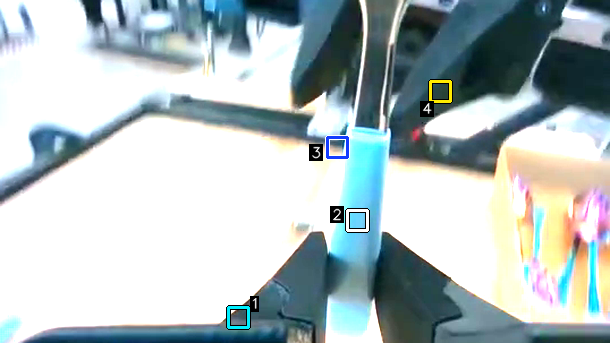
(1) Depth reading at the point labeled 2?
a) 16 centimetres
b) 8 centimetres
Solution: b
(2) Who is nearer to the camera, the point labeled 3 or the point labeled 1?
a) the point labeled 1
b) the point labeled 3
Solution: a
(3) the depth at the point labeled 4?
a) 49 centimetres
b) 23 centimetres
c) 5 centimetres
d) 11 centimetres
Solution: d
